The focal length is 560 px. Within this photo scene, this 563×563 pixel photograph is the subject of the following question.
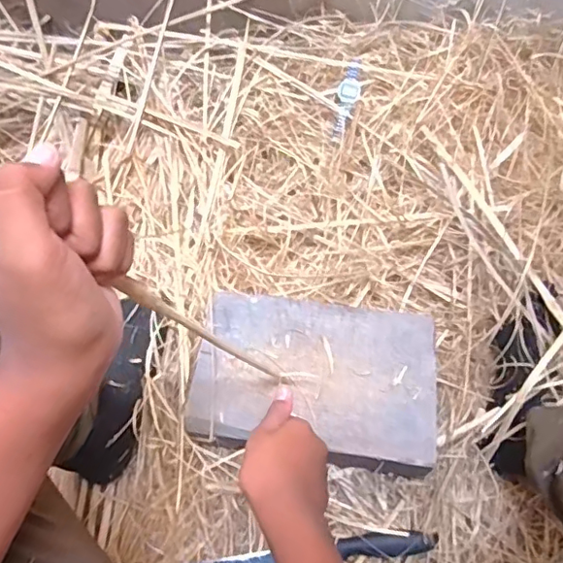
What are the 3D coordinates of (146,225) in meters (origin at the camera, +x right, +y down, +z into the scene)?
(-0.201, -0.083, 0.826)

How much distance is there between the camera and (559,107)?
0.838 m

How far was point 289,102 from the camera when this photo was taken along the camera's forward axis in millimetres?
861

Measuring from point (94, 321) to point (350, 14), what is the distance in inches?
32.49

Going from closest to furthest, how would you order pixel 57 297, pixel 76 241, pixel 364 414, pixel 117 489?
pixel 57 297, pixel 76 241, pixel 364 414, pixel 117 489

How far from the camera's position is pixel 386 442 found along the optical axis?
0.604 meters

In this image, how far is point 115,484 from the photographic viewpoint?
0.710 metres

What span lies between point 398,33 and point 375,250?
0.393m

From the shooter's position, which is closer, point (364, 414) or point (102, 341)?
point (102, 341)

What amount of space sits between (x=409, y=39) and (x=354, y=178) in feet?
0.922

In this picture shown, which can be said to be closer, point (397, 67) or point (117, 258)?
point (117, 258)

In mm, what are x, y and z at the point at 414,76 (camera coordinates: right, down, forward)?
(200, -307, 833)

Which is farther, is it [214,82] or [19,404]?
[214,82]

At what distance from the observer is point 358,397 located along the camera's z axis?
62.5cm

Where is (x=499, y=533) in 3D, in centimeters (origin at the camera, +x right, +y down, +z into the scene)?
(26.2, 30.3, 66.8)

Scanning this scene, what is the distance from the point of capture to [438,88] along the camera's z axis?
82.8 centimetres

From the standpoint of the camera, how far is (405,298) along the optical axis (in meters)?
0.756

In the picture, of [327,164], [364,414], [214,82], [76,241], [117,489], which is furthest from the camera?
[214,82]

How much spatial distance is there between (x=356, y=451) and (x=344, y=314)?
16.0cm

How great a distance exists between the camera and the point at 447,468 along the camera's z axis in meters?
0.666

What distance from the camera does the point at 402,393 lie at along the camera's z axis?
62.1 centimetres

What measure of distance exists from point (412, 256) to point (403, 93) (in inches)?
9.91

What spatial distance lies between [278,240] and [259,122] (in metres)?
0.190
